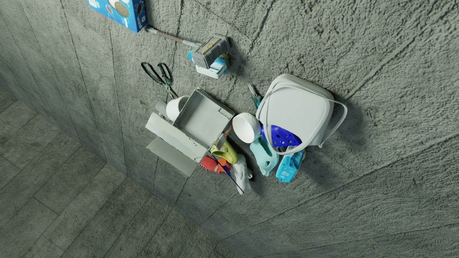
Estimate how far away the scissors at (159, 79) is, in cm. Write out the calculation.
Opposite edges: (143, 61), (178, 97)
Actual size parallel to the image plane ≈ 19.1 cm
Size in pixels = sqrt((178 - 143)^2 + (97 - 61)^2) = 50 px
Focal length ≈ 330 px
Depth = focal length * actual size / size in pixels = 330 * 19.1 / 50 = 126.1 cm
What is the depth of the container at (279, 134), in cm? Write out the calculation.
Opposite edges: (261, 126), (301, 143)
Actual size parallel to the image plane ≈ 13.0 cm
Size in pixels = sqrt((301 - 261)^2 + (143 - 126)^2) = 43 px
Depth = focal length * actual size / size in pixels = 330 * 13.0 / 43 = 99.8 cm
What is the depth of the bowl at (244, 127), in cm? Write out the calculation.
Opposite edges: (236, 115), (255, 140)
Actual size parallel to the image plane ≈ 10.5 cm
Size in pixels = sqrt((255 - 236)^2 + (140 - 115)^2) = 31 px
Depth = focal length * actual size / size in pixels = 330 * 10.5 / 31 = 111.8 cm
